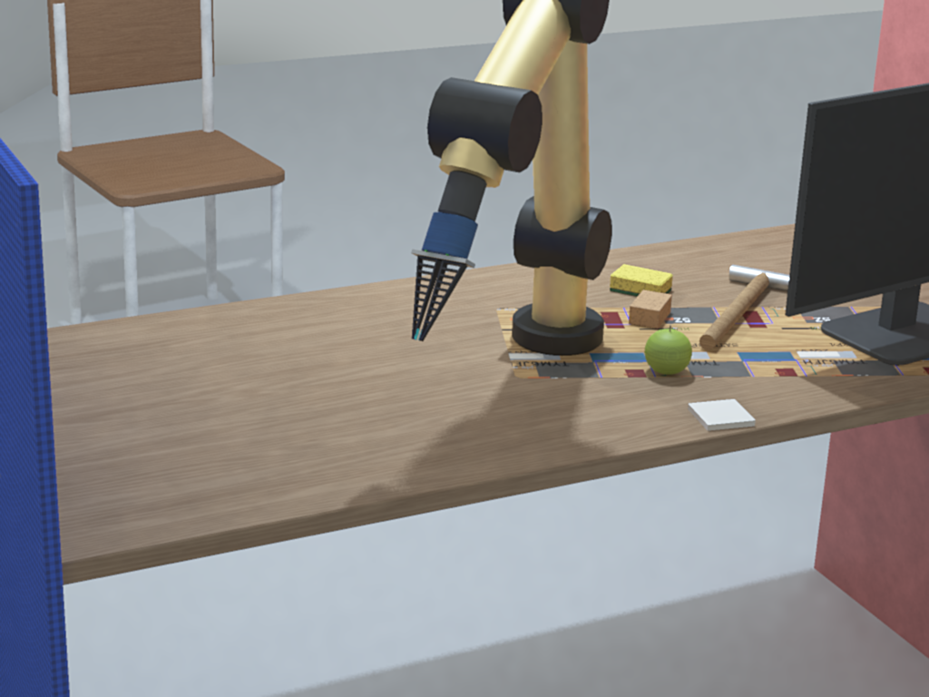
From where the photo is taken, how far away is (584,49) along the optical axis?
2.486m

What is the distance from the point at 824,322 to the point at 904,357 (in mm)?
158

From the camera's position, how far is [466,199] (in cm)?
228.4

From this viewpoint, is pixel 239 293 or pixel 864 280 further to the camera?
pixel 239 293

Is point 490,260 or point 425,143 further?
point 425,143

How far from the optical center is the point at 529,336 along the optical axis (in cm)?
267.1

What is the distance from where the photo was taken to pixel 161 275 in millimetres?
4974

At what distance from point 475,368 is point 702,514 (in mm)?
1325

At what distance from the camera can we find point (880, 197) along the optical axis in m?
2.641

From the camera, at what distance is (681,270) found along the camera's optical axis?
9.887ft

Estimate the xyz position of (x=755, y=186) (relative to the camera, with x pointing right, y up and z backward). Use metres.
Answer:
(0.937, 0.522, -5.875)

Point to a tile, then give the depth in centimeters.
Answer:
(721,415), 247.9 centimeters

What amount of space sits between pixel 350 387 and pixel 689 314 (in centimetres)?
59.7

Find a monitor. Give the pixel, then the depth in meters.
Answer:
(865, 220), 2.641 meters

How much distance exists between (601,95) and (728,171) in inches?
38.18

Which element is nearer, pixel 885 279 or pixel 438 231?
pixel 438 231

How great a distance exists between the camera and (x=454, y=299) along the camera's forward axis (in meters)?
2.861

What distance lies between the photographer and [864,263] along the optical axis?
2671 millimetres

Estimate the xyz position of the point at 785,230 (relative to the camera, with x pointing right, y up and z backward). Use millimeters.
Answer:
(567, 209, -3220)
